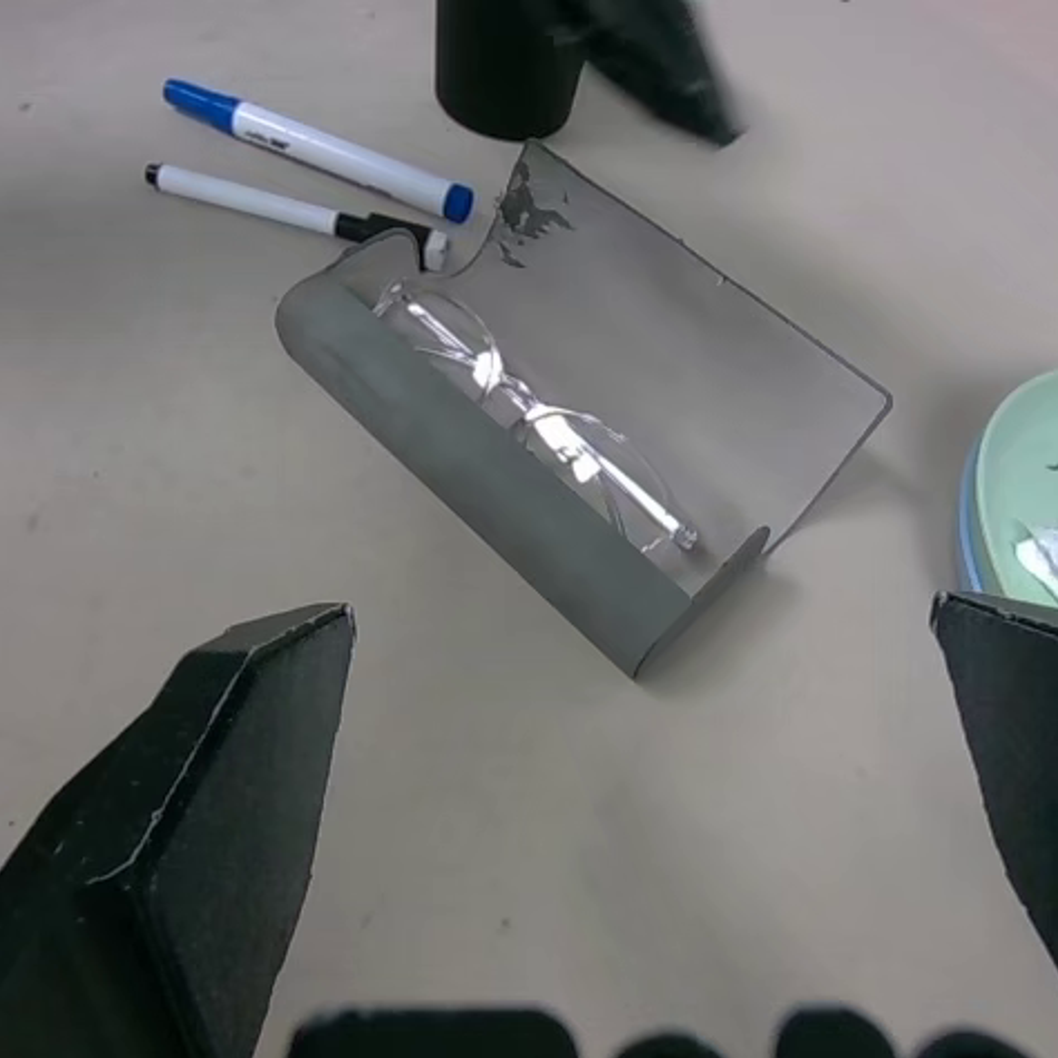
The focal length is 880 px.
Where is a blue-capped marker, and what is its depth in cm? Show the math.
Pixel: (244, 121)
Endpoints: (163, 89), (471, 208)
Size in the image = √((471 - 163)² + (208 - 89)²) = 330 px
True size ≈ 12.5 cm
Depth = focal length · true size / size in the image = 880 · 12.5 / 330 = 33.3 cm
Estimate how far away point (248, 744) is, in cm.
7.3
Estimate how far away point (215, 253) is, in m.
0.292
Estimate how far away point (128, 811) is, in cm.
6.2
